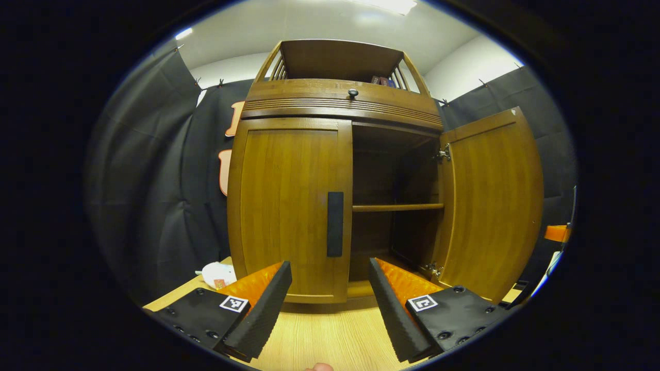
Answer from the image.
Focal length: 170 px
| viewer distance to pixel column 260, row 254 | 32.8cm |
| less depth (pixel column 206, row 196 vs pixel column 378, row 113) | pixel column 378, row 113 |
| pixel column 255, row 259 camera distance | 32.6cm |
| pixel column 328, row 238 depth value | 30.8cm |
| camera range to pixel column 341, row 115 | 36.5cm |
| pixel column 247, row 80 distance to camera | 85.5cm |
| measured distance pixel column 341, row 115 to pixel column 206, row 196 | 93.6cm |
